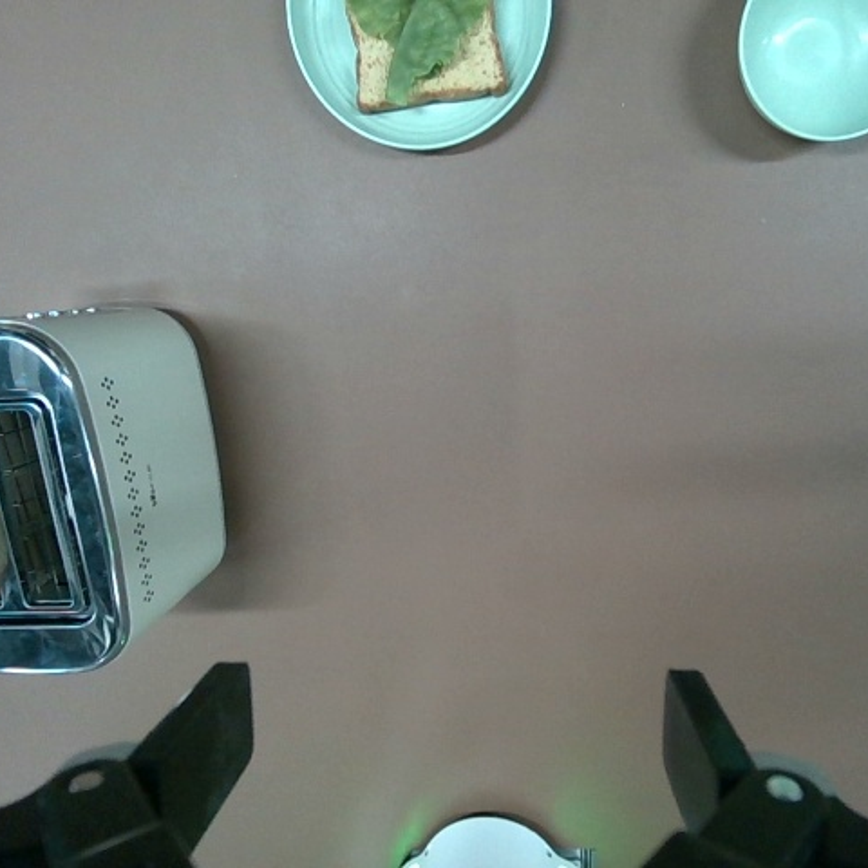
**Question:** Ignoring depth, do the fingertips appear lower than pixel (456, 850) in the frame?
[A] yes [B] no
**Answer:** B

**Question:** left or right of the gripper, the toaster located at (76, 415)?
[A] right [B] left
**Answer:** B

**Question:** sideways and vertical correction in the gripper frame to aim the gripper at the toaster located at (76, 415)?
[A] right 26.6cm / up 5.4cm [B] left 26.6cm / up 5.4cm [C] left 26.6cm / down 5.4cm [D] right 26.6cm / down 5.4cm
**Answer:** B

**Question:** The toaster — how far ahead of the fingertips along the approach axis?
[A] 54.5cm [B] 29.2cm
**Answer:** B

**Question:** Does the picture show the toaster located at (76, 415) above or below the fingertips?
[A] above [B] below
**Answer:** A

